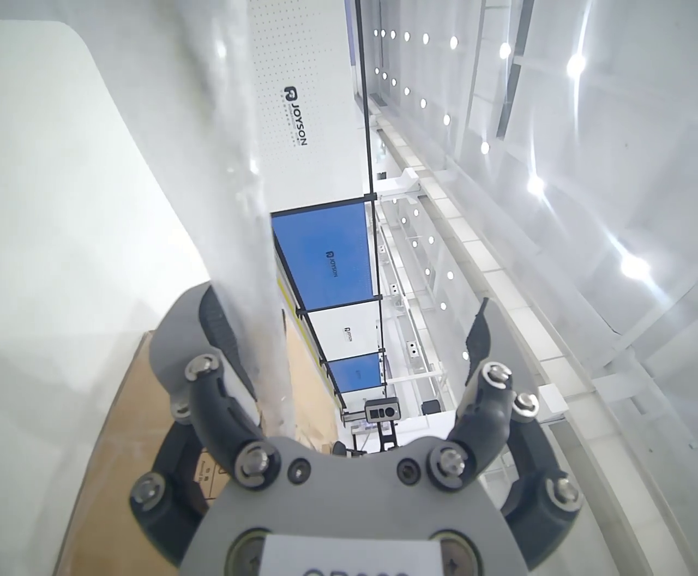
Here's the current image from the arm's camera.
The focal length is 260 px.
the spot at pixel x=470, y=60 distance from lens = 18.2 feet
farther from viewpoint the spot at pixel x=513, y=72 vs the spot at pixel x=483, y=382 = the spot at pixel x=513, y=72
direct distance the spot at pixel x=572, y=400–the spot at pixel x=612, y=520 = 6.8 feet
the spot at pixel x=603, y=388 to the spot at pixel x=470, y=60 straight line = 24.1 feet
the spot at pixel x=612, y=520 depth (from camera) = 12.3 feet
shallower of the spot at pixel x=420, y=160 and the spot at pixel x=603, y=388 = the spot at pixel x=603, y=388
range to the spot at pixel x=572, y=400 = 16.1 feet
3D dist the spot at pixel x=513, y=72 to the spot at pixel x=420, y=160 = 10.9 feet
